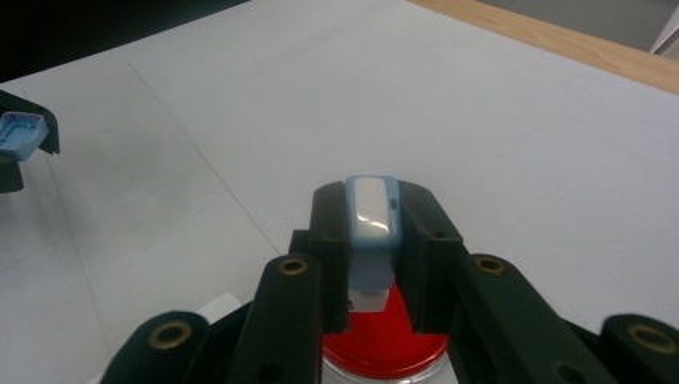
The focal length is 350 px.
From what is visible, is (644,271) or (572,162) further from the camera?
(572,162)

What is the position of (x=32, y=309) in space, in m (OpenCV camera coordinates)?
(-0.161, 0.062, 0.182)

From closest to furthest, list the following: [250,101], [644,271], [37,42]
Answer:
[644,271] → [250,101] → [37,42]

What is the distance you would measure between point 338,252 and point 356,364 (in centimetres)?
9.1

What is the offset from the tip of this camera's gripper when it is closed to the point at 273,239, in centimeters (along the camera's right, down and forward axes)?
(-4.6, 1.9, 8.8)

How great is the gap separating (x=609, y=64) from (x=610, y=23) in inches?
51.65

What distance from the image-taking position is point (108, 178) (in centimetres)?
24.4

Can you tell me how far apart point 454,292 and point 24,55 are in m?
0.499

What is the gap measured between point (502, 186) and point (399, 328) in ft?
0.381

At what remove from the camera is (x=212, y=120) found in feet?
0.914

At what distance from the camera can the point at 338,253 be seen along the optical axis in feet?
0.227

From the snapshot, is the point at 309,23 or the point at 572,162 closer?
the point at 572,162

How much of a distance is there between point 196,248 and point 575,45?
40.2cm

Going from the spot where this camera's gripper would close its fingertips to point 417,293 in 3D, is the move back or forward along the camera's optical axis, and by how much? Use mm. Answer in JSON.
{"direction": "back", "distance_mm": 38}

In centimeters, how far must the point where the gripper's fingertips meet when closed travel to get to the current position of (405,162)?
12.8

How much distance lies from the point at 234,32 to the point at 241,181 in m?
0.226

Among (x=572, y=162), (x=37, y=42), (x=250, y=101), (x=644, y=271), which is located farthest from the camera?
(x=37, y=42)

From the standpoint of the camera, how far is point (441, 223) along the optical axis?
7.5 centimetres

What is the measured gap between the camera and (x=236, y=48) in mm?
355

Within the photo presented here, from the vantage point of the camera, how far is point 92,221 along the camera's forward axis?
0.719 ft

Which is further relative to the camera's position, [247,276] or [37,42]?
[37,42]

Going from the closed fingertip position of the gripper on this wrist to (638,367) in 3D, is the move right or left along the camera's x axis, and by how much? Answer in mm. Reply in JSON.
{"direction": "right", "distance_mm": 32}

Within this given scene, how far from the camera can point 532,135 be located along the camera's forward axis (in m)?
0.240

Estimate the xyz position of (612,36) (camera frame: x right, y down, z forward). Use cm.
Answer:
(102.8, -58.7, 129.1)

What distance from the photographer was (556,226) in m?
0.191

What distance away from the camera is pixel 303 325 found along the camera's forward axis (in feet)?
0.166

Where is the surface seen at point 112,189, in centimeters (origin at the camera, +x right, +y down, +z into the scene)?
(-15.4, -0.2, 23.6)
